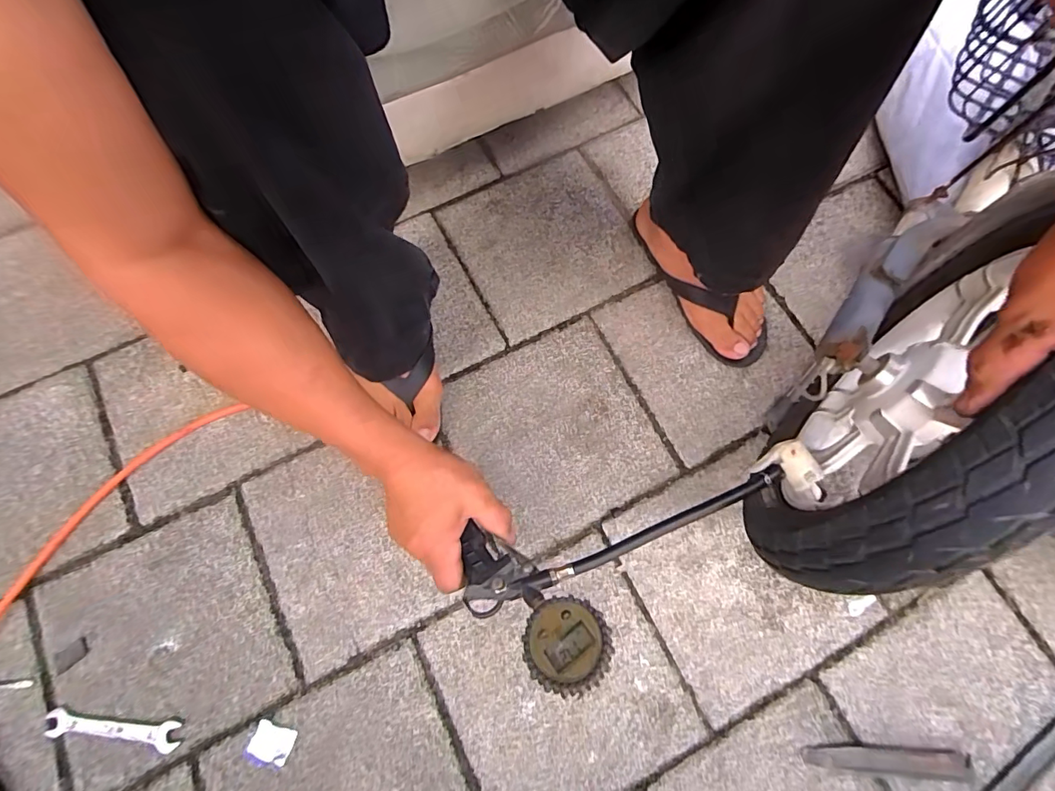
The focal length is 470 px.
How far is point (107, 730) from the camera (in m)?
0.503
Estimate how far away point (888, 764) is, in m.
0.499
